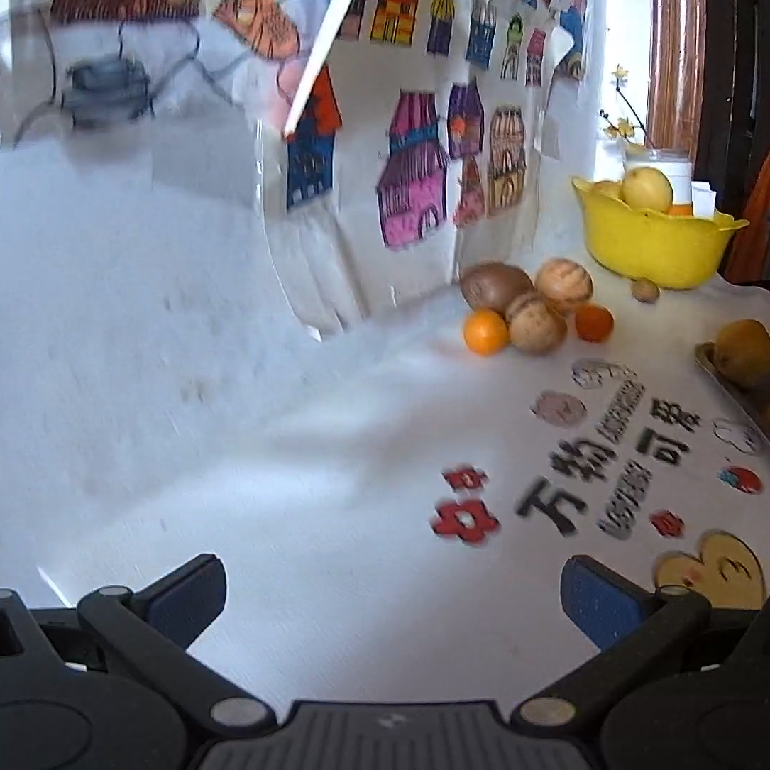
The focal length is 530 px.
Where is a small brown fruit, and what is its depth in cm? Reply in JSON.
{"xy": [536, 325], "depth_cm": 36.2}
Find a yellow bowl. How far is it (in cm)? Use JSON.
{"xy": [673, 252], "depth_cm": 48.4}
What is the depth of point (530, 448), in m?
0.29
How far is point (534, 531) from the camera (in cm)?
23.6
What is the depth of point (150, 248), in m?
0.20
